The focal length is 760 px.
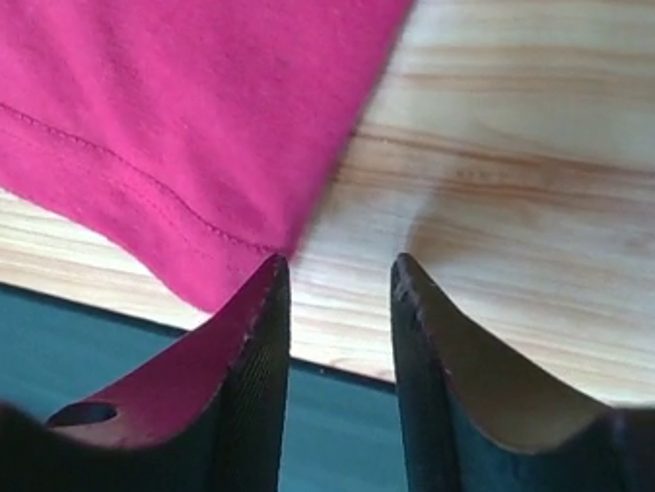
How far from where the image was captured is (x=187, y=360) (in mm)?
96

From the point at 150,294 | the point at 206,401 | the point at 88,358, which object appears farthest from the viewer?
the point at 88,358

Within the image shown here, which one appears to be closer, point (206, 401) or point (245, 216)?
point (206, 401)

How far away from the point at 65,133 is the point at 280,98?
5.6cm

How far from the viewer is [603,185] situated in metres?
0.121

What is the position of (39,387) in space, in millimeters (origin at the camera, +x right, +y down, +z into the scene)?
(-91, 45, 246)

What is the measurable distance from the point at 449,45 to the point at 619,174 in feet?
0.112

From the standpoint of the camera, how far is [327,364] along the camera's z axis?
0.182 meters

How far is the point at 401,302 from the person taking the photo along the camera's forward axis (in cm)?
13.3

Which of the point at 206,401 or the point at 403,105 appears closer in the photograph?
the point at 206,401

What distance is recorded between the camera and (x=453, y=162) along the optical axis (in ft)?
0.427

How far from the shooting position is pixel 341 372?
0.595ft

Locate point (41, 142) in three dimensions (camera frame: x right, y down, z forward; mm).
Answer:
(-63, -23, 166)

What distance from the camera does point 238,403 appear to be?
0.085m

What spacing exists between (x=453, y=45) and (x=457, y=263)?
4.5 cm

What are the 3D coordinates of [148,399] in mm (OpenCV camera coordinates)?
(-19, 16, 84)

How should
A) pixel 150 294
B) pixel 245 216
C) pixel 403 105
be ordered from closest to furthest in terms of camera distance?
pixel 403 105
pixel 245 216
pixel 150 294

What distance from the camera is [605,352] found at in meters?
0.144

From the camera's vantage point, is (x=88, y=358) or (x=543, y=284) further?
(x=88, y=358)

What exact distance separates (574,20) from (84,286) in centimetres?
14.7

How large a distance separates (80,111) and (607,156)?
10.4 centimetres

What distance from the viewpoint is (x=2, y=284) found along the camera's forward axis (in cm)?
22.2

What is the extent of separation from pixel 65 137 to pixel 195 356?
8.5 centimetres
